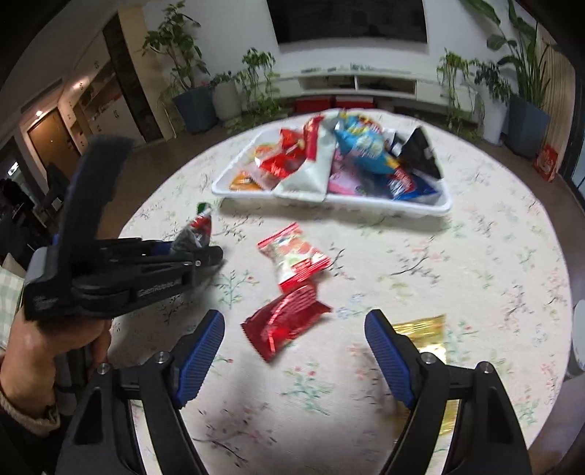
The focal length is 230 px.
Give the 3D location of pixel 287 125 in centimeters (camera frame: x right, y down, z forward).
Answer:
(-1.3, -28.8, 44.3)

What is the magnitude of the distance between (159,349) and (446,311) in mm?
252

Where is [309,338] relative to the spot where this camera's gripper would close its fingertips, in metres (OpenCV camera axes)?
(0.011, 0.027, 0.030)

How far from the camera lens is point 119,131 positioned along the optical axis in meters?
2.322

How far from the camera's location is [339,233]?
0.217 m

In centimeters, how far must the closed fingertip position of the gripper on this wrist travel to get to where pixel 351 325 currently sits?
5.5

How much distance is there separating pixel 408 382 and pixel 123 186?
2.677m

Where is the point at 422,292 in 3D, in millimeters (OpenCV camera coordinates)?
(107, 32, 163)

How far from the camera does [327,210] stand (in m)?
0.239

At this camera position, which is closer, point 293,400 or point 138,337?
point 293,400

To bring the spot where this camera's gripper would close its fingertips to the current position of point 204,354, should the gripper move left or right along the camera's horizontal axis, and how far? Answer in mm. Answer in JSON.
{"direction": "left", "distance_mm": 38}

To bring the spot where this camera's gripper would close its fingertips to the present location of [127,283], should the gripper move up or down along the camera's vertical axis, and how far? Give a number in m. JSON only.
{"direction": "up", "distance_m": 0.021}

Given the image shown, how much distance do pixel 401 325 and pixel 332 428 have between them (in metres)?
0.087

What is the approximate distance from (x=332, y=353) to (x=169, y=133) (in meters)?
3.189

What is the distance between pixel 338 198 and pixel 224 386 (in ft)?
0.621

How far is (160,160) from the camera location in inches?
75.82

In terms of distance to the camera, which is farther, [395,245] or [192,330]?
[395,245]

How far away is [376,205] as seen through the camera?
0.196 m

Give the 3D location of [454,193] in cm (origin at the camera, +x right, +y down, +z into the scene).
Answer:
(20.9, -7.9, 22.8)

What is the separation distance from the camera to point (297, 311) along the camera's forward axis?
0.158m

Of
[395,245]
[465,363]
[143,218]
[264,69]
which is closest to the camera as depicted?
[465,363]

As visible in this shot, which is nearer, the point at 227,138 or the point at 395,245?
the point at 395,245

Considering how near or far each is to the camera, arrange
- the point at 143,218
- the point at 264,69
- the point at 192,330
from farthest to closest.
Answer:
1. the point at 264,69
2. the point at 143,218
3. the point at 192,330

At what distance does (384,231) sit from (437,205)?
66mm

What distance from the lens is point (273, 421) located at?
12.2cm

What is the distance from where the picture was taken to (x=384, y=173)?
0.221m

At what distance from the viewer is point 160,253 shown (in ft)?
0.601
